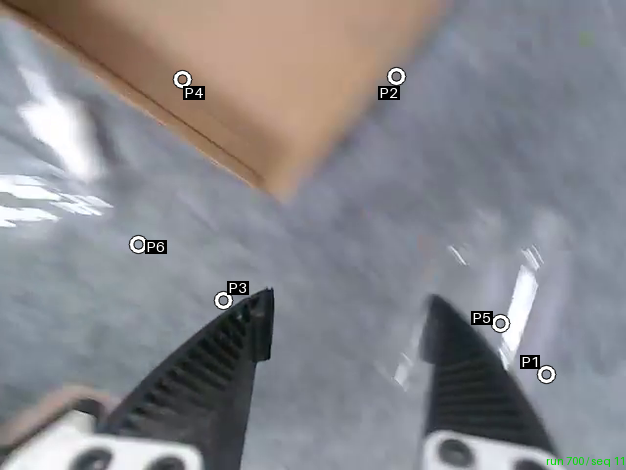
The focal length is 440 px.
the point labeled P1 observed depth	11.7 inches
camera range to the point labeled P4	9.1 inches
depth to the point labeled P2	9.6 inches
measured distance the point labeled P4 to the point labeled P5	9.4 inches
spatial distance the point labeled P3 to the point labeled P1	8.6 inches
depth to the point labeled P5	11.2 inches
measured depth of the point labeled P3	10.2 inches
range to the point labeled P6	9.7 inches
